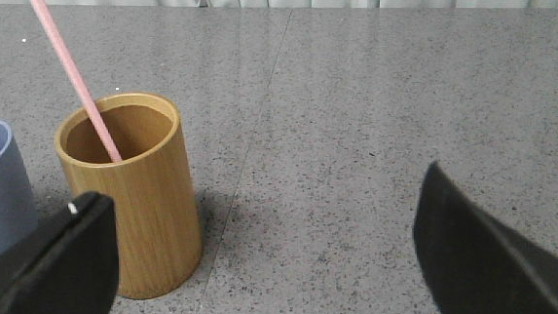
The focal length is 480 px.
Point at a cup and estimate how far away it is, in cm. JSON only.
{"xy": [149, 185], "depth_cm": 30.6}
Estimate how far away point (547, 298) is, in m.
0.067
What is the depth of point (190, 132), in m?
0.525
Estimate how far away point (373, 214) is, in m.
0.410
